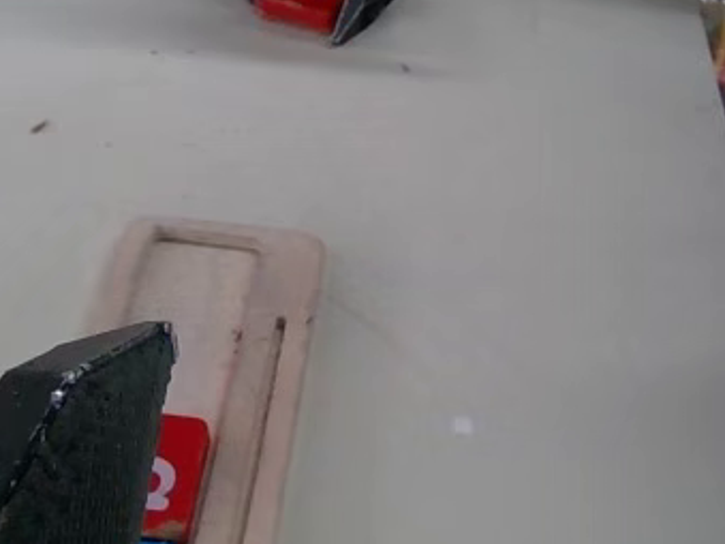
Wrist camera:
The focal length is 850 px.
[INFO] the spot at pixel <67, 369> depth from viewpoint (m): 0.078
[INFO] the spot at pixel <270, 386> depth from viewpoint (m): 0.226
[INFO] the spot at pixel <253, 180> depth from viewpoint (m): 0.272
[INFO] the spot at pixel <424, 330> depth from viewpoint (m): 0.242
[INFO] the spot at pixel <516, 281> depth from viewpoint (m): 0.256
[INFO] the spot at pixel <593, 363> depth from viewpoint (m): 0.240
